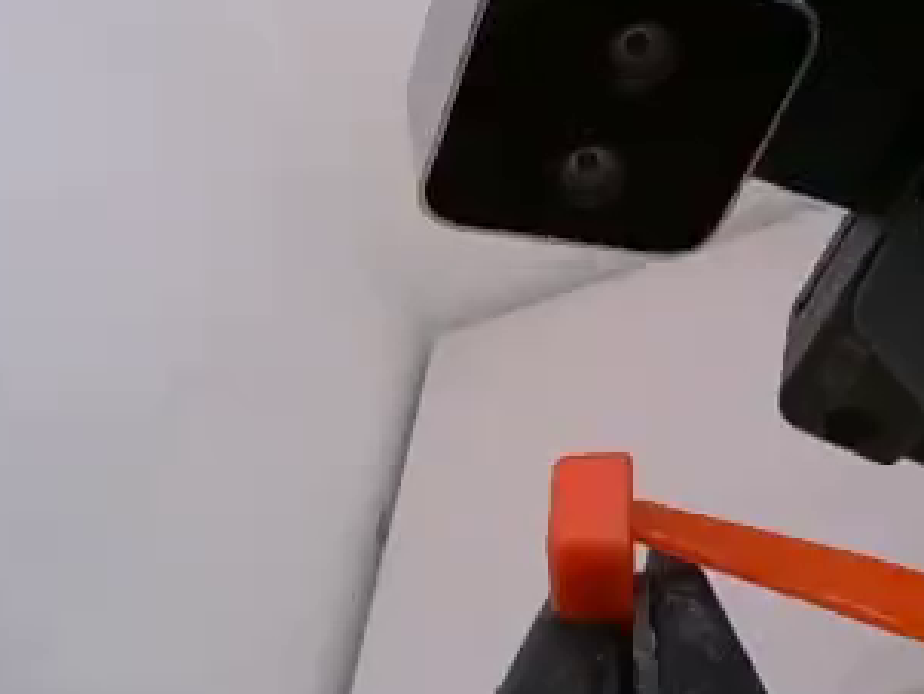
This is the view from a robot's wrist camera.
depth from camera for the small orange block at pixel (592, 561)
76 millimeters
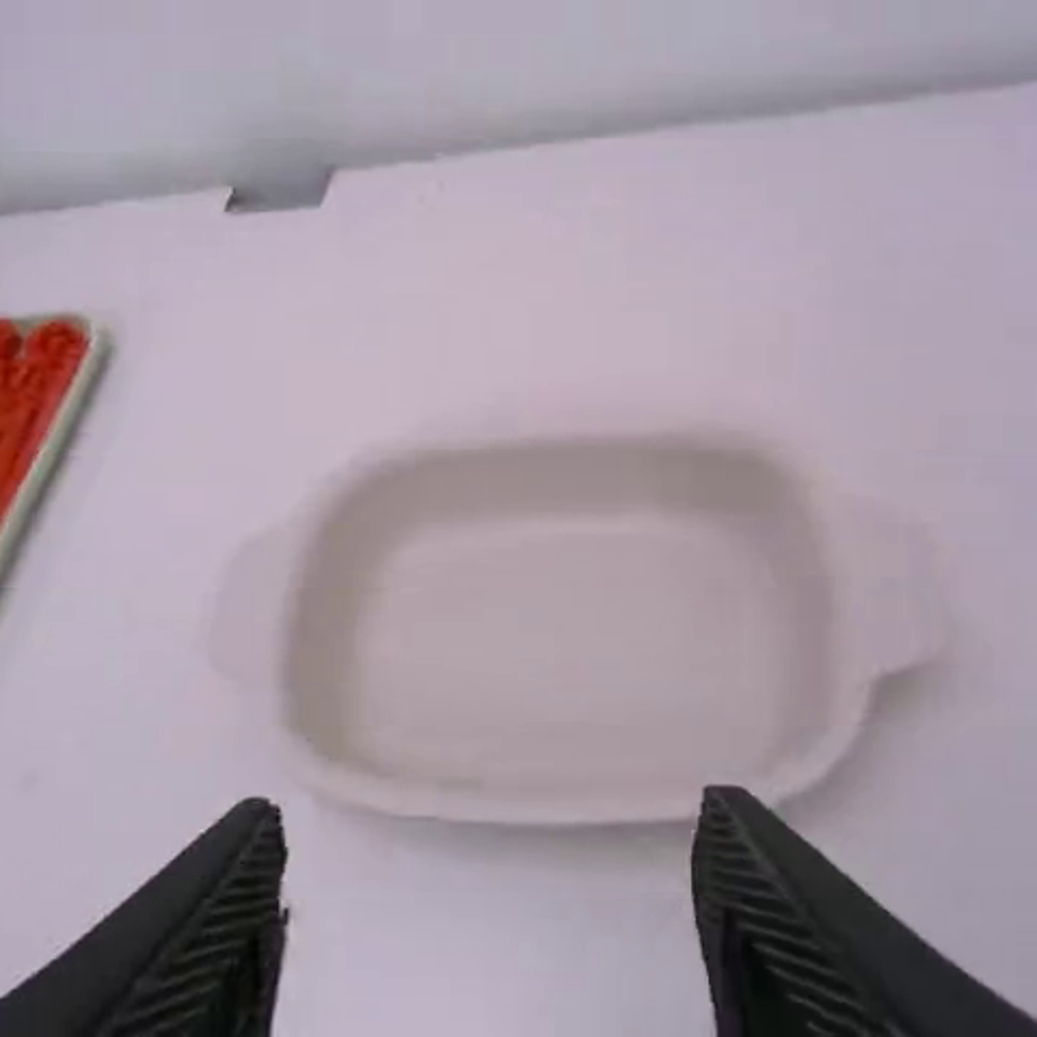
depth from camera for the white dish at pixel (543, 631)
316 millimeters
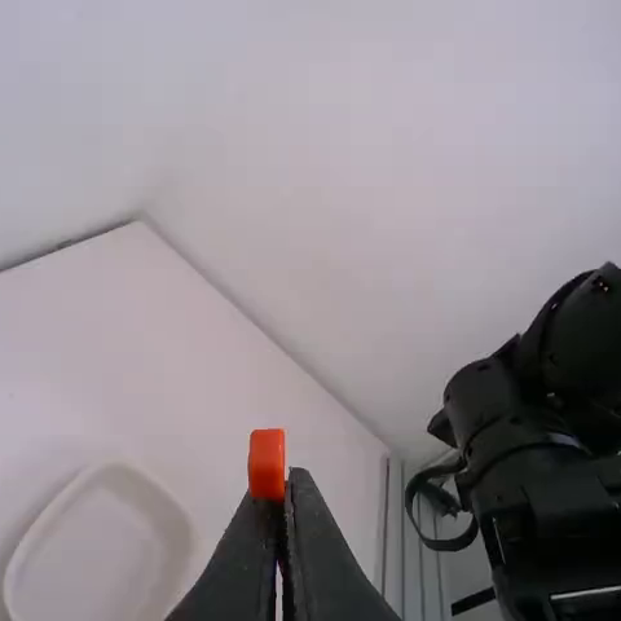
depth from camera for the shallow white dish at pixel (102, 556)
479 millimeters
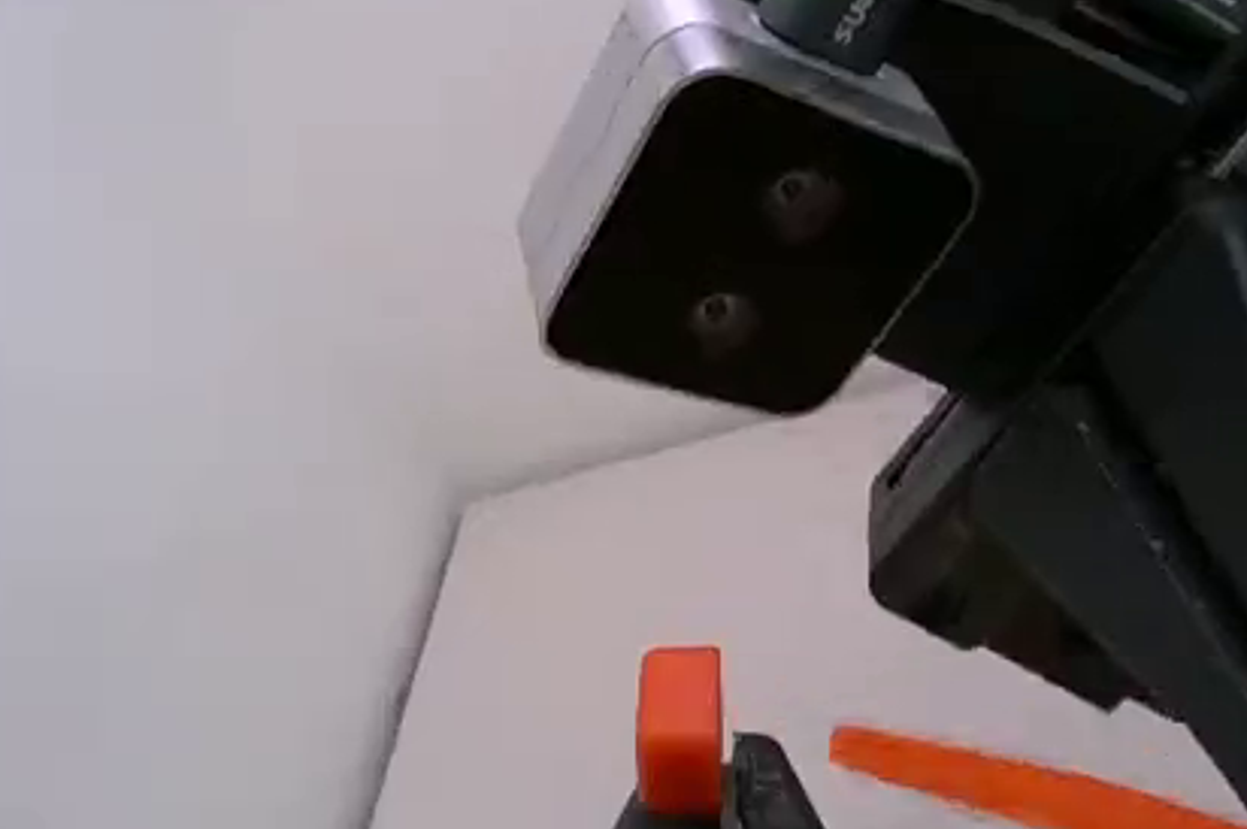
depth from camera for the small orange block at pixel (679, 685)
79 millimeters
